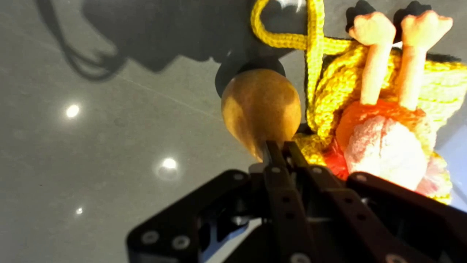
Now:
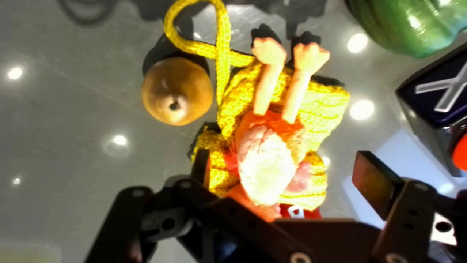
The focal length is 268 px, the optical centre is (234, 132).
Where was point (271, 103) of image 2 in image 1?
[381, 89]
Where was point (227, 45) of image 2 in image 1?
[320, 31]
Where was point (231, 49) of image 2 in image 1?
[324, 35]
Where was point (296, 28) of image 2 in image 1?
[399, 0]
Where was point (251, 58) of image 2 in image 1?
[347, 43]
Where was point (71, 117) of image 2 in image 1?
[153, 134]
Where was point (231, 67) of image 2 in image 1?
[324, 56]
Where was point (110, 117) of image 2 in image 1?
[191, 130]
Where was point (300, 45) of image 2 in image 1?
[410, 17]
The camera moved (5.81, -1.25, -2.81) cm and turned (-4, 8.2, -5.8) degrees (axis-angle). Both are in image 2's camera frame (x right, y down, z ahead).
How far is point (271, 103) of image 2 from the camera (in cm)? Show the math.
Match in image 1: (381, 89)
Lens distortion: small
Without the rotation = (381, 89) rotated by (4, -8.2, 5.8) degrees = (340, 86)
Parallax in x = 340 - 271 = 69 px
Pixels from centre = 340 - 234 = 106 px
Depth = (focal length * move right - pixels from centre * move ahead) / parallax = (268 * 5.81 - 106 * (-2.81)) / 69 = (1557.08 - (-297.86)) / 69 = 1854.94 / 69 = 26.9 cm
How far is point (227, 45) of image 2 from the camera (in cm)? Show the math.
Match in image 1: (320, 31)
Lens distortion: small
Without the rotation = (320, 31) rotated by (4, -8.2, 5.8) degrees = (292, 21)
Parallax in x = 292 - 227 = 65 px
Pixels from centre = 292 - 234 = 58 px
Depth = (focal length * move right - pixels from centre * move ahead) / parallax = (268 * 5.81 - 58 * (-2.81)) / 65 = (1557.08 - (-162.98)) / 65 = 1720.06 / 65 = 26.5 cm
